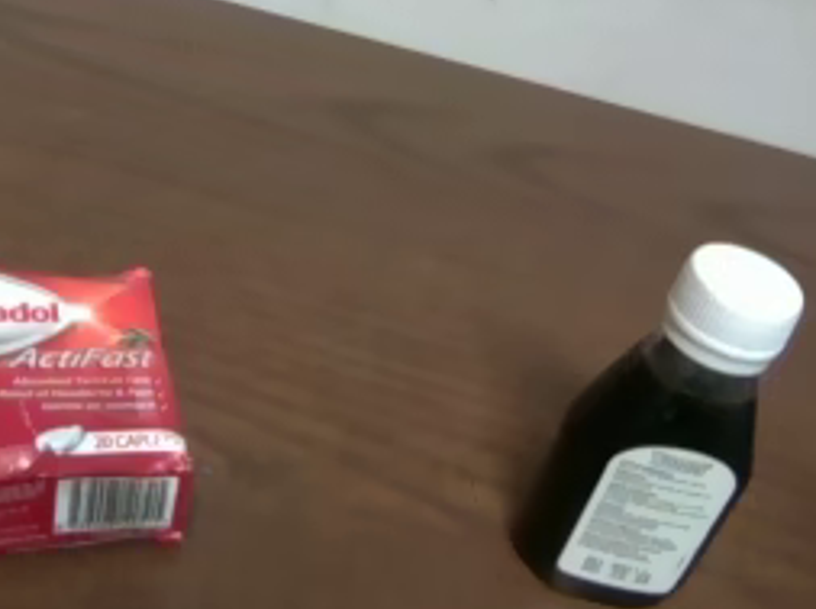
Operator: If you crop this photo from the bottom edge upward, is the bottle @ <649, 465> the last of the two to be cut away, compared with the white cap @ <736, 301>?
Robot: no
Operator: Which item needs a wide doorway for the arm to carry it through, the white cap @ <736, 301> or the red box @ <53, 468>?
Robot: the red box
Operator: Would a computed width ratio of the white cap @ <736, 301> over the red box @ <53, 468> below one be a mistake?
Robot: no
